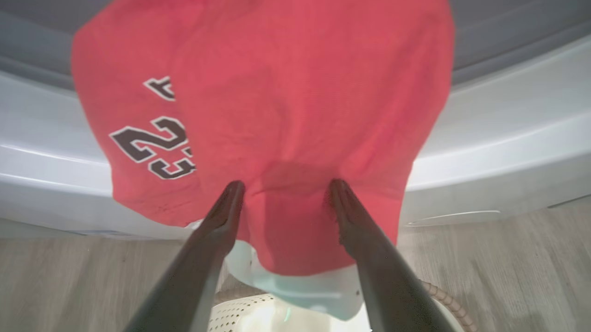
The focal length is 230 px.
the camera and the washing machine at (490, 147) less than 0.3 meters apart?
Yep.
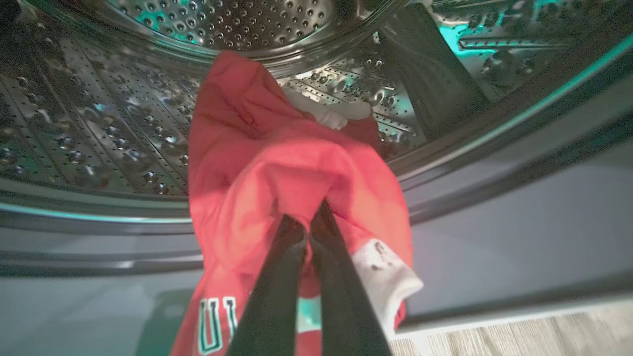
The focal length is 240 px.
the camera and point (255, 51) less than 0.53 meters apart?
Yep.
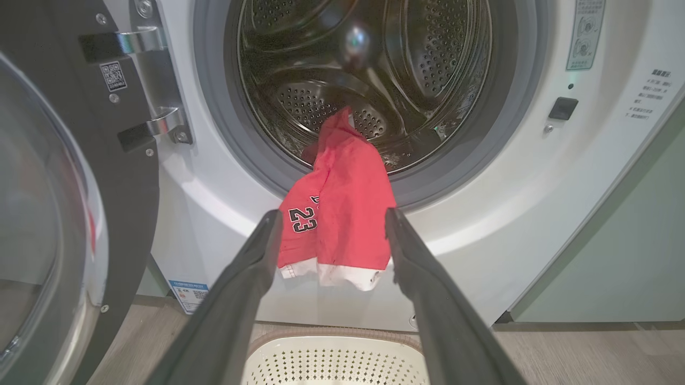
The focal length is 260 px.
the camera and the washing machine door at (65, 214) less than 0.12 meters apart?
Nope.
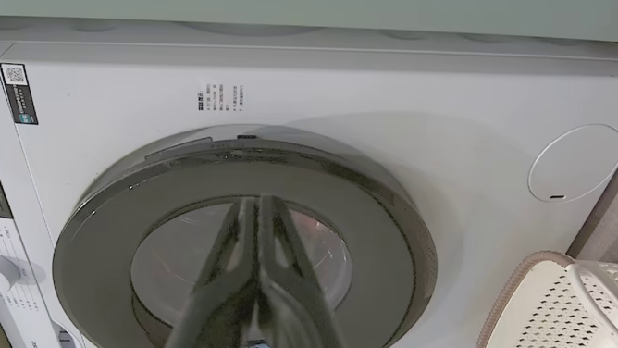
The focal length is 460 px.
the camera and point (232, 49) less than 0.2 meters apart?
Nope.
